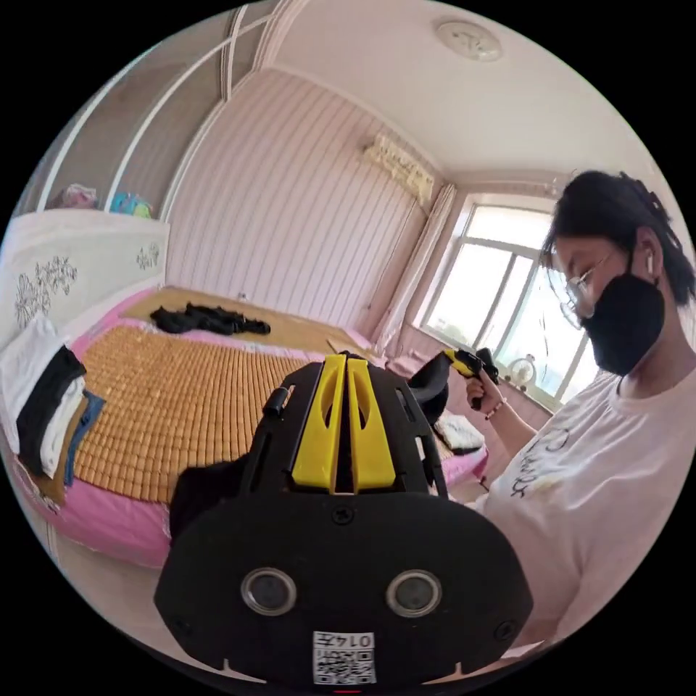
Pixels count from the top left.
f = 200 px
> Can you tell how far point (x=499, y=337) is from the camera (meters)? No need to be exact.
2.0 m.
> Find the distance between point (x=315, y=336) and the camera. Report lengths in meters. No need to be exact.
2.0 m.
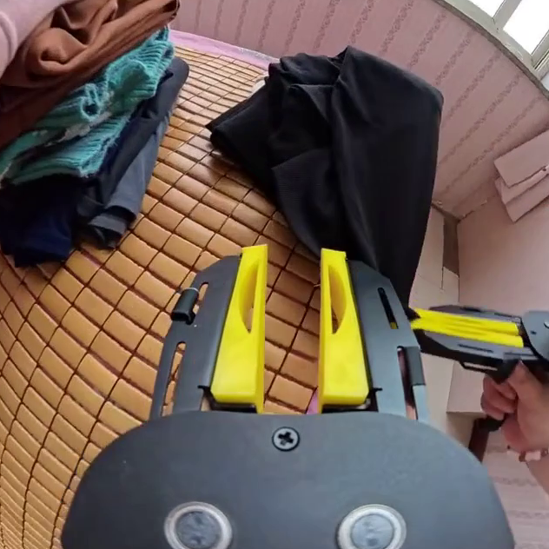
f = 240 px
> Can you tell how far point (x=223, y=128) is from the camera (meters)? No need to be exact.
0.3 m.
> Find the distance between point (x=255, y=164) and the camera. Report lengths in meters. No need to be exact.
0.3 m.
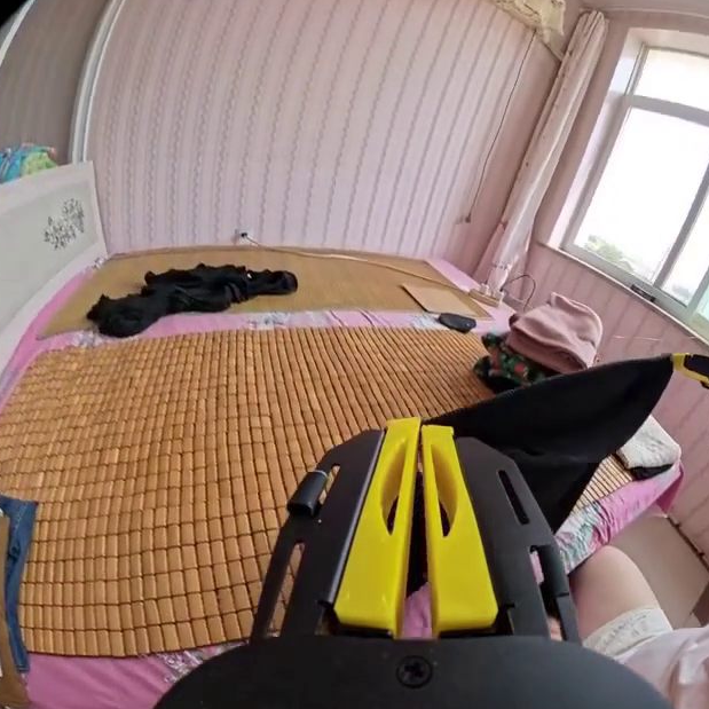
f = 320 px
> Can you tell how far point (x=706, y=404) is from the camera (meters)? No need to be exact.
1.1 m.
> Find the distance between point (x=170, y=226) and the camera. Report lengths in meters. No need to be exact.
1.9 m.
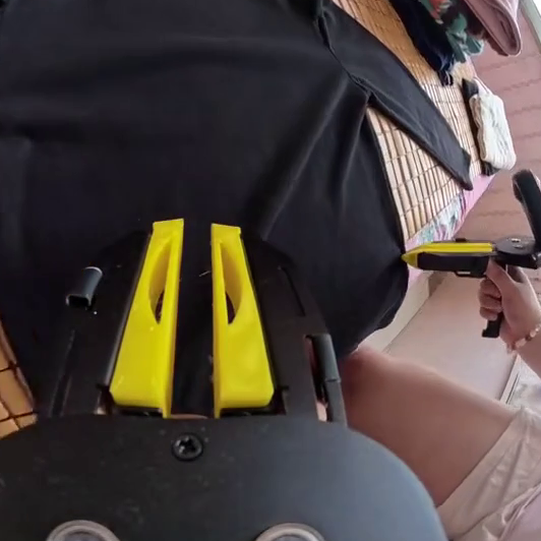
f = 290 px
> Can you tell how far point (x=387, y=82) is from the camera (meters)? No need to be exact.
0.4 m.
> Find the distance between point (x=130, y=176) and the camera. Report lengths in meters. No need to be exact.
0.2 m.
